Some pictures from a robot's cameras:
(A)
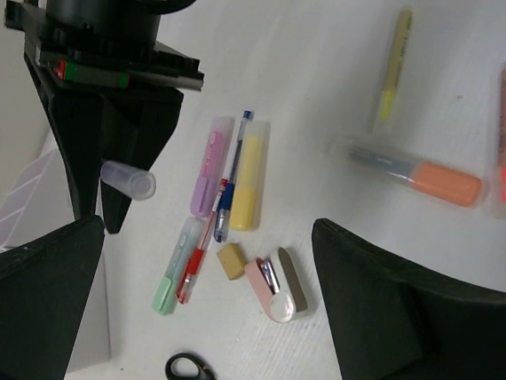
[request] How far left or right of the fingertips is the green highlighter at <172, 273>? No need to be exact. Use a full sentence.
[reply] The arm's lateral step to align the jaws with the green highlighter at <172, 273> is 5 centimetres left.
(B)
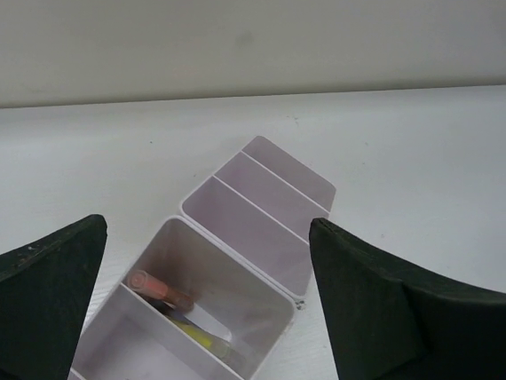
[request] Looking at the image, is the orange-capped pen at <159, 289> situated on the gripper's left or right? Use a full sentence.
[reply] Horizontally, the orange-capped pen at <159, 289> is offset from the gripper to the left.
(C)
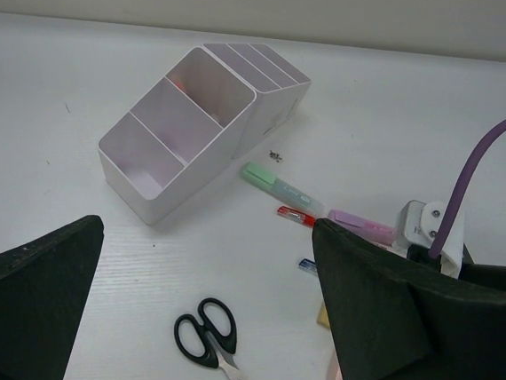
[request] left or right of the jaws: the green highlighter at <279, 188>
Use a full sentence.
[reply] To bring the tool in line with the green highlighter at <279, 188>, nudge it right.
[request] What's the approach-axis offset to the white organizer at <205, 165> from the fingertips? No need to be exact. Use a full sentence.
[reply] In the pointing direction, the distance still to close between the jaws and the white organizer at <205, 165> is 18 centimetres.
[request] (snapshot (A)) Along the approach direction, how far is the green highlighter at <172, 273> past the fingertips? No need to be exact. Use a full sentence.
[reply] Projected onto the approach axis, the distance from the fingertips to the green highlighter at <172, 273> comes to 9 centimetres.
